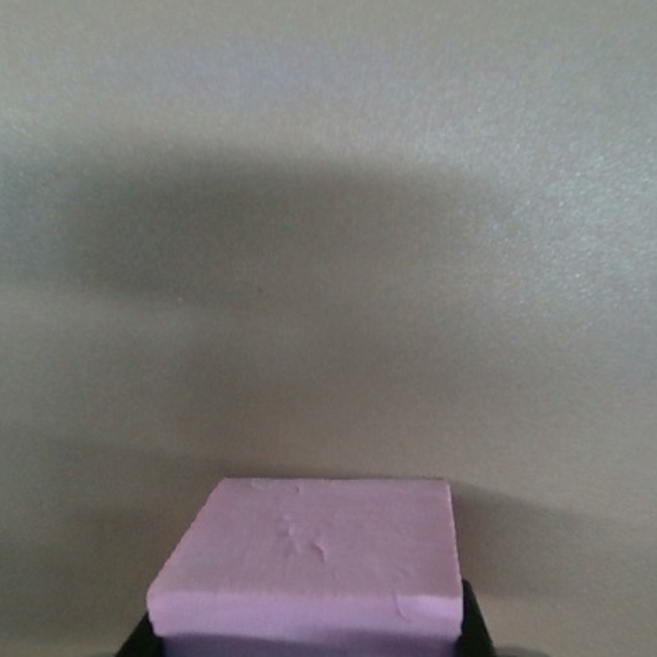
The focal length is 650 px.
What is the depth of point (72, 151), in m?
0.162
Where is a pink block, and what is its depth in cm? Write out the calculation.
Position in the image: (306, 606)
Edges: (152, 624), (460, 624)
Span in pixels = 460 − 152 = 308 px
True span ≈ 6.1 cm
Depth = focal length × true span ÷ span in pixels = 650 × 6.1 ÷ 308 = 12.9 cm
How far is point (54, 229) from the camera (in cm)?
16.7
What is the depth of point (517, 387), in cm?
17.0
